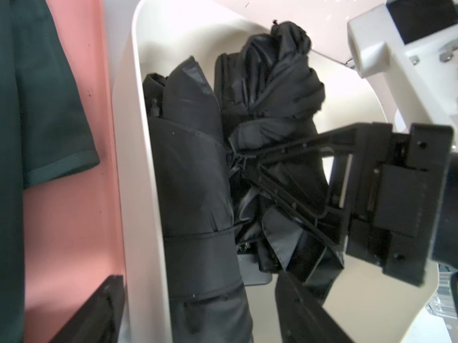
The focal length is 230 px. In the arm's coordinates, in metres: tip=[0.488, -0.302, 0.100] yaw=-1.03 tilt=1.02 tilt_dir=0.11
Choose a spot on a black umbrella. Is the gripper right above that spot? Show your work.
Black umbrella: at (210, 312)
Going straight down, the gripper lands at: (178, 279)
Gap right in the image ≈ 0.018 m
Gap up in the image ≈ -0.014 m
Image right, in the arm's axes = (cos(yaw), sin(yaw)) = (cos(-1.03), sin(-1.03)) = (0.515, -0.857)
Image up, in the arm's axes = (-sin(yaw), cos(yaw)) = (0.857, 0.515)
Move = gap right × image right + gap up × image up = 0.018 × (0.515, -0.857) + (-0.014) × (0.857, 0.515) = (-0.003, -0.023) m
New position = tip + move = (0.488, -0.302) + (-0.003, -0.023) = (0.485, -0.325) m
Distance to move = √((-0.003)² + (-0.023)²) = 0.023 m
Lined up (within 0.02 m)? 0.023 ≥ 0.02, so no
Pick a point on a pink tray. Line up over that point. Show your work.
Pink tray: at (72, 207)
Going straight down, the gripper lands at: (178, 279)
Gap right in the image ≈ -0.046 m
Gap up in the image ≈ 0.037 m
Image right, in the arm's axes = (cos(yaw), sin(yaw)) = (cos(-1.03), sin(-1.03)) = (0.515, -0.857)
Image up, in the arm's axes = (-sin(yaw), cos(yaw)) = (0.857, 0.515)
Move = gap right × image right + gap up × image up = -0.046 × (0.515, -0.857) + 0.037 × (0.857, 0.515) = (0.008, 0.058) m
New position = tip + move = (0.488, -0.302) + (0.008, 0.058) = (0.496, -0.244) m
Distance to move = √(0.008² + 0.058²) = 0.059 m
Already lined up (within 0.02 m)? 0.059 ≥ 0.02, so no
